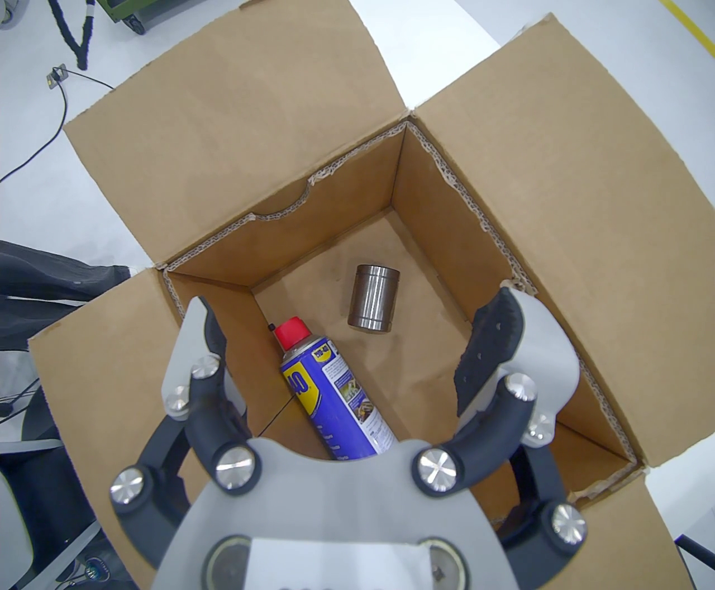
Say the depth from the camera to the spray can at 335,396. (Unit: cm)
26.9
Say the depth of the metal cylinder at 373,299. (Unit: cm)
28.9
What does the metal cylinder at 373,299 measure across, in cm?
4.8
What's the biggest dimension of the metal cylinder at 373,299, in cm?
7.4
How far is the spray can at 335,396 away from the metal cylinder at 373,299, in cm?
10.8
